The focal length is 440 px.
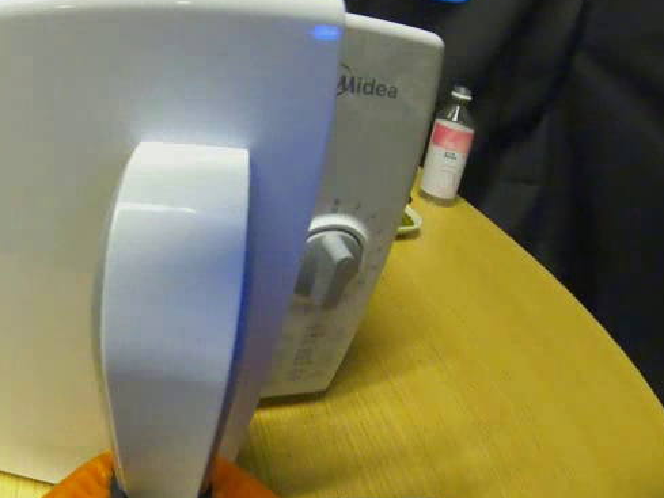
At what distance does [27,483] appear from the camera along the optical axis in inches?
6.02

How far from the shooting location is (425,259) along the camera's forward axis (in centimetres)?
45.3

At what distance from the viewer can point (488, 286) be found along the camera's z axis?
17.12 inches

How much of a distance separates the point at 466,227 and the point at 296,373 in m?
0.378

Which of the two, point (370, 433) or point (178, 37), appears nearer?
point (178, 37)

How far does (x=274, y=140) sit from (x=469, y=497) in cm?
26.6

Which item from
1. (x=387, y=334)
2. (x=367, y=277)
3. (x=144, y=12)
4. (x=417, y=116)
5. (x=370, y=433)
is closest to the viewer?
(x=144, y=12)

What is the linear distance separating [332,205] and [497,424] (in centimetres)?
23.2

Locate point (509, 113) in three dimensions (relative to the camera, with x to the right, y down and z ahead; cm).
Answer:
(35.1, -27.2, 72.1)

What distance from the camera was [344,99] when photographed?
147mm

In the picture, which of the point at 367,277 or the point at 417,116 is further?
the point at 367,277

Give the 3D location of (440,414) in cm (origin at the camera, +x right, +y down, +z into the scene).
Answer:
(8.6, 12.6, 28.2)

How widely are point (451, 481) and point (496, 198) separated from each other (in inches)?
27.19

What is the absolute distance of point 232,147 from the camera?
0.075 m

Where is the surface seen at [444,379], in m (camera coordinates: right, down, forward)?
(0.093, 0.107, 0.313)

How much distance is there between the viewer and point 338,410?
269mm

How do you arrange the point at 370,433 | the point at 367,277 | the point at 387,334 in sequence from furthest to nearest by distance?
1. the point at 387,334
2. the point at 370,433
3. the point at 367,277

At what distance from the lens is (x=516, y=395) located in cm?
30.9

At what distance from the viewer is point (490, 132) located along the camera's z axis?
73.8cm

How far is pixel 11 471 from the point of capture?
139 mm

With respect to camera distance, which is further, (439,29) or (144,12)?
(439,29)

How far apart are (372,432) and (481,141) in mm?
647

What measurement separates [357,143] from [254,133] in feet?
0.297
